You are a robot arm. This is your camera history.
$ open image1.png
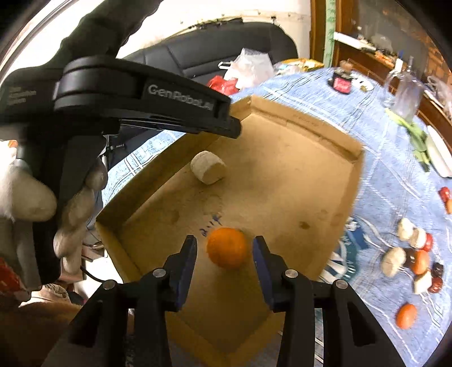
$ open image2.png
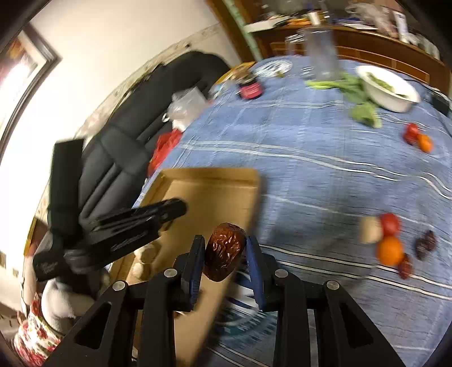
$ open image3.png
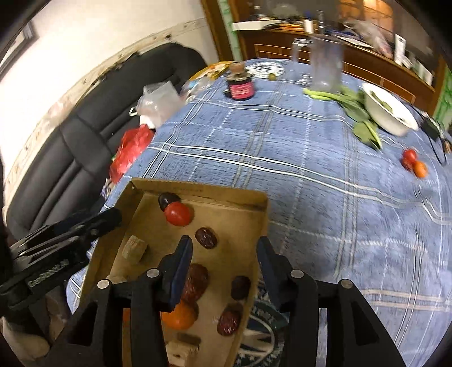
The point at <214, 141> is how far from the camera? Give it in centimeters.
27.7 centimetres
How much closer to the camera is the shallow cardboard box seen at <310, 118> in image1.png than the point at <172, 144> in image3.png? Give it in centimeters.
9.3 centimetres
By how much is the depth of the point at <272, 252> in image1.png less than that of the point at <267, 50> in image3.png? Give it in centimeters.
59.6 centimetres
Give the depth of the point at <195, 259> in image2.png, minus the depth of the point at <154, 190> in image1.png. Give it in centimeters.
-11.7 centimetres
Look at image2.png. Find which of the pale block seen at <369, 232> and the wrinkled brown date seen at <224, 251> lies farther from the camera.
the pale block
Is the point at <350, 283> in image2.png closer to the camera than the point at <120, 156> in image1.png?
yes
